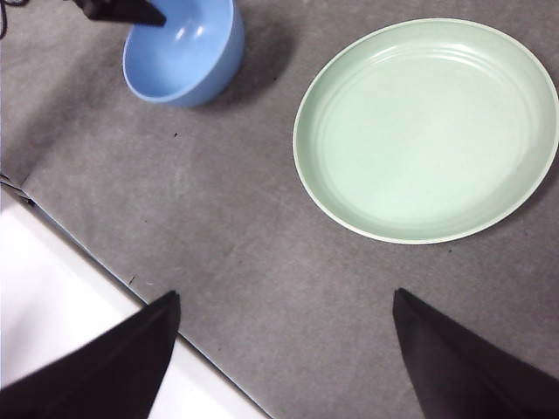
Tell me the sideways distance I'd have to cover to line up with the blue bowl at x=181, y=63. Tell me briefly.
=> Should be 11.9 centimetres to the left.
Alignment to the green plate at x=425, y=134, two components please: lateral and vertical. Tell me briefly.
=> Just 11.6 centimetres to the right and 1.0 centimetres up.
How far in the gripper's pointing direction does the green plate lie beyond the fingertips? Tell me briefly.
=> I'd say 22.7 centimetres.
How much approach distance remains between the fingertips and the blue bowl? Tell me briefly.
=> About 37.2 centimetres.
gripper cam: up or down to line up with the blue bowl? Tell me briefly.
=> Up, in the image.
